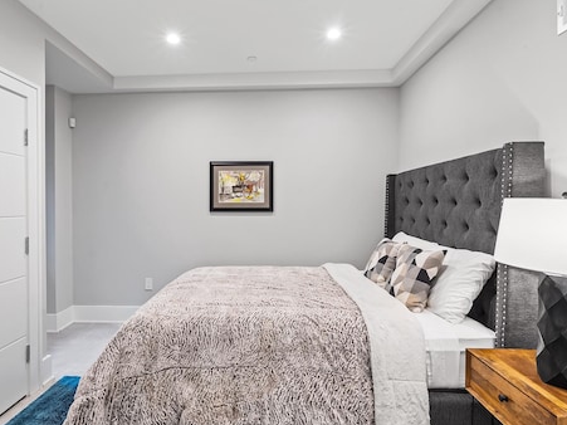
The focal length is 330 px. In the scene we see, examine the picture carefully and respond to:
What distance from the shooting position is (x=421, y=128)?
10.1 ft

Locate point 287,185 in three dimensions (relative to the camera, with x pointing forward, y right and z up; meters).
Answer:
(3.60, 0.02, 0.29)

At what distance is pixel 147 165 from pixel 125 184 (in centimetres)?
33

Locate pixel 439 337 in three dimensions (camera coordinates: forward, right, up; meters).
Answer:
(1.71, 0.75, -0.61)

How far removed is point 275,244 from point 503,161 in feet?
7.48

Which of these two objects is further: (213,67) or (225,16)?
(213,67)

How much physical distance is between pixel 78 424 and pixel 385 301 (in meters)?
1.67

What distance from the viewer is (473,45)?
230cm

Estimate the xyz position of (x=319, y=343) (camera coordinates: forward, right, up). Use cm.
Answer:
(168, 17, -64)

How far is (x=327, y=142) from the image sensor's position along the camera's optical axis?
359 centimetres

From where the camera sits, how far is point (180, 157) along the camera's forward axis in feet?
11.6

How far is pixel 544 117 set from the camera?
5.69ft

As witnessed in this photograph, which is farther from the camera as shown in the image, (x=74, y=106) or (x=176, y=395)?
(x=74, y=106)

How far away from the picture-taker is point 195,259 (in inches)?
141

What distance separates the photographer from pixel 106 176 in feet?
11.6

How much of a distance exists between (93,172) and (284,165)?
211 centimetres

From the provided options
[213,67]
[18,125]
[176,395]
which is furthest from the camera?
[213,67]

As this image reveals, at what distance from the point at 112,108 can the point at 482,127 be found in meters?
3.44

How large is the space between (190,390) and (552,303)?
1.52 m

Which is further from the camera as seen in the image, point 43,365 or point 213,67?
point 213,67

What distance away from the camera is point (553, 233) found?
113cm

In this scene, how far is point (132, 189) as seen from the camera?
3.55 metres

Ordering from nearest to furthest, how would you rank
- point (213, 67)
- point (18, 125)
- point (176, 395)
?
point (176, 395), point (18, 125), point (213, 67)
